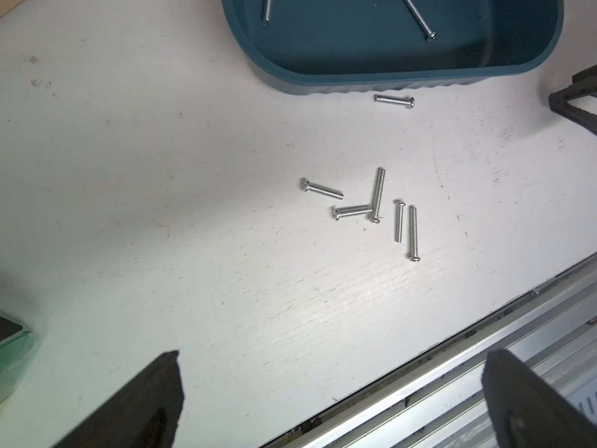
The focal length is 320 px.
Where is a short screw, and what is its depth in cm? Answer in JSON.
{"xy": [400, 205], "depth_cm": 26.7}
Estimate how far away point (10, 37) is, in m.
0.21
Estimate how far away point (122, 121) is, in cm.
22.5
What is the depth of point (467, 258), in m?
0.29
